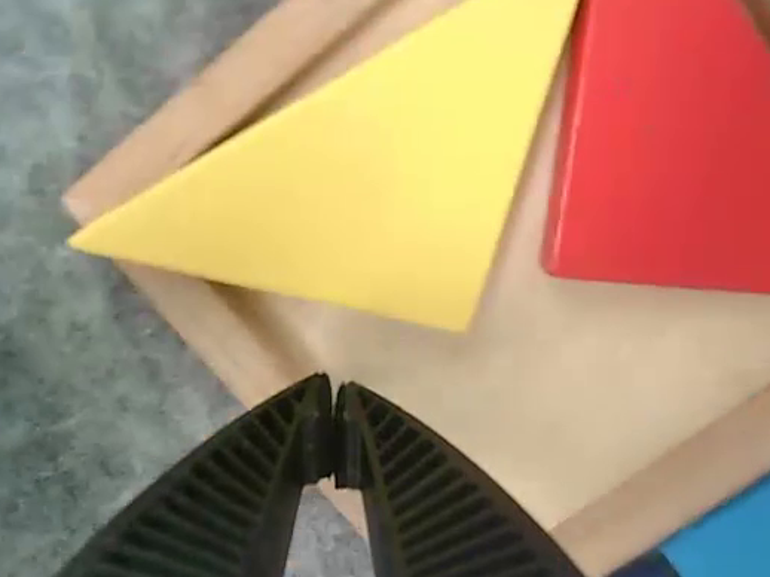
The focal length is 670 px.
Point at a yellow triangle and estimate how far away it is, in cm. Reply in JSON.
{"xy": [357, 188], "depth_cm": 11.8}
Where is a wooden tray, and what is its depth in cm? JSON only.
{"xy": [199, 314], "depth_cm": 12.5}
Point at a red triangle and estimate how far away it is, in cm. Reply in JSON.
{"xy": [683, 143], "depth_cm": 12.0}
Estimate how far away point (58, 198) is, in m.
0.128
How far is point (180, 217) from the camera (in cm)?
11.2
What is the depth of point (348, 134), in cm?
11.6
